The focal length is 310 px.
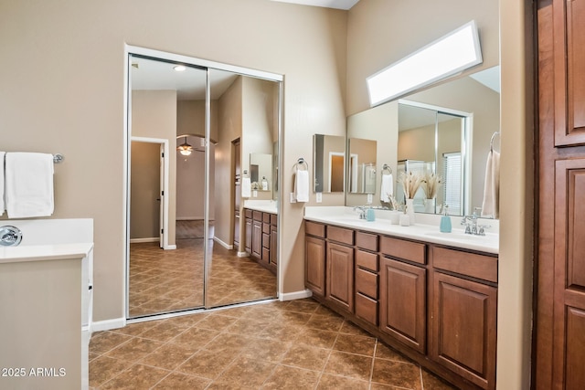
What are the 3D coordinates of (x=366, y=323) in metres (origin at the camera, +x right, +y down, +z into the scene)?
(0.62, 1.07, 2.57)

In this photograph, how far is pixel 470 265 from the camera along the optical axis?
5.66 ft

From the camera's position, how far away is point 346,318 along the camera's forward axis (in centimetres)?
287

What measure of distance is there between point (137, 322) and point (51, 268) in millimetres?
1699

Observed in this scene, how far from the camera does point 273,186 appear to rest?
11.4ft

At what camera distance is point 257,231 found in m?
3.60

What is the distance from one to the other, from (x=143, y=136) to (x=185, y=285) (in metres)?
1.51

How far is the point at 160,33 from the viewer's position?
278cm

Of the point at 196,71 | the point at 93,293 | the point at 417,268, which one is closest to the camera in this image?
the point at 417,268

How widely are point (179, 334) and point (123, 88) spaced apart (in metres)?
2.13

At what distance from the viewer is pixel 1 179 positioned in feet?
7.20

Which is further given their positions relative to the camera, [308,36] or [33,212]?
[308,36]

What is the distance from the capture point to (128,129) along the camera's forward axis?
2764 millimetres

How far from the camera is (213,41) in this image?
9.90 feet

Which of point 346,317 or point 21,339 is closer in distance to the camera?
point 21,339

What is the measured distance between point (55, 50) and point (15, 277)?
6.69ft

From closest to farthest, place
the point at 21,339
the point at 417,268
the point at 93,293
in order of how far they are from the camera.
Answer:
1. the point at 21,339
2. the point at 417,268
3. the point at 93,293

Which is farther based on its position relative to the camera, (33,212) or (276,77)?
(276,77)

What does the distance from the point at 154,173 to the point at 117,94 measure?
76 centimetres

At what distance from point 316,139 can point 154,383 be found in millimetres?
2698

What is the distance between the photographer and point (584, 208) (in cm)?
125

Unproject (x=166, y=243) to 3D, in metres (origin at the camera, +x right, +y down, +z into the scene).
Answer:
(-1.27, 0.49, 3.11)

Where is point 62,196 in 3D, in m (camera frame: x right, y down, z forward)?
(-1.84, 0.01, 2.48)
